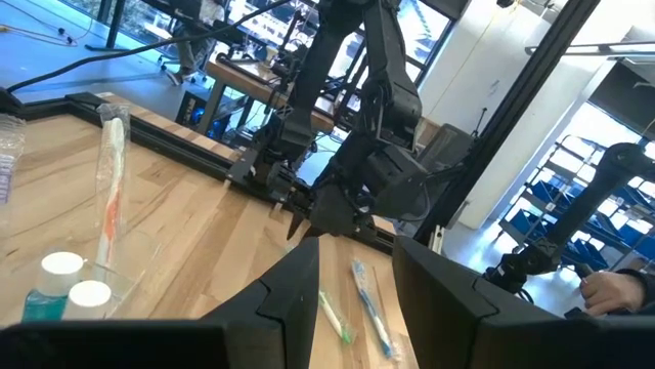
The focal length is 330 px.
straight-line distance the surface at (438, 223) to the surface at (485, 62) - 13 feet.
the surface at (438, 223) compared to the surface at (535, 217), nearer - The surface at (438, 223).
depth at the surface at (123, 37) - 13 feet.
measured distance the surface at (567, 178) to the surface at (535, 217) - 2 feet.
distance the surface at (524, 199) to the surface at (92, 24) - 19 feet.
